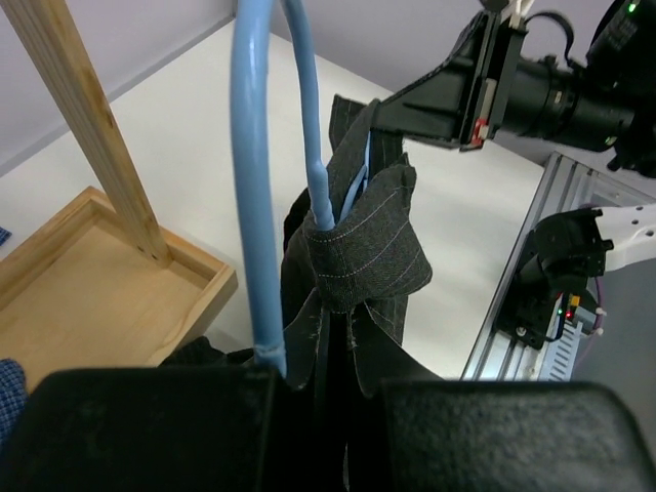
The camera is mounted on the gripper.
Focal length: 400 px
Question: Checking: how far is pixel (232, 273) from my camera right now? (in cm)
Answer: 49.9 cm, roughly.

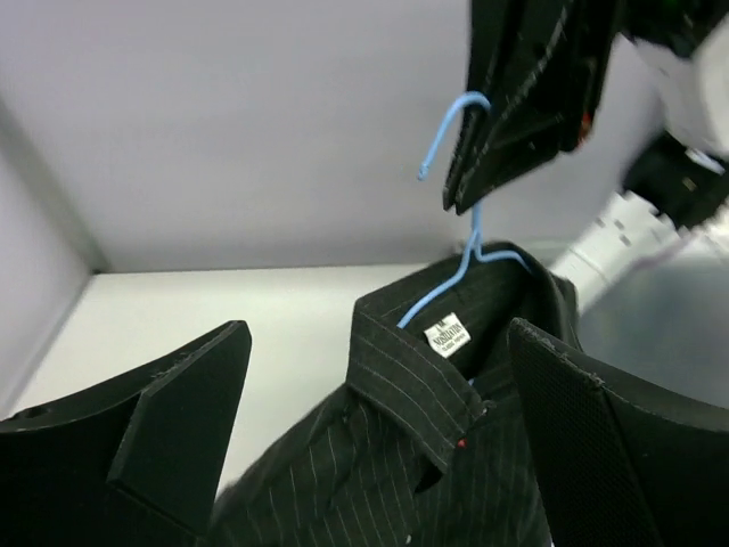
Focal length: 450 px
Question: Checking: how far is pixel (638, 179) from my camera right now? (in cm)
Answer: 49.7 cm, roughly.

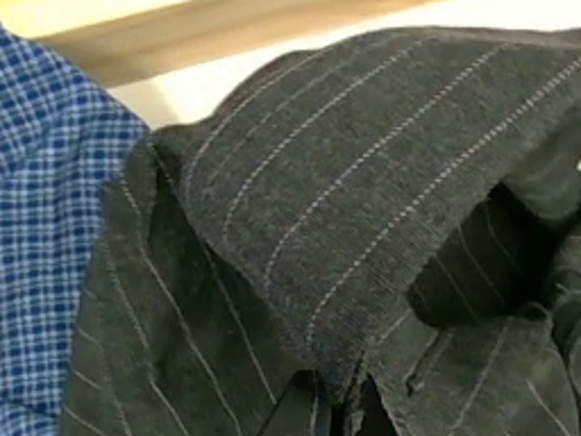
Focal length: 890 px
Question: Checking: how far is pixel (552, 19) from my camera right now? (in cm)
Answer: 40.1 cm, roughly.

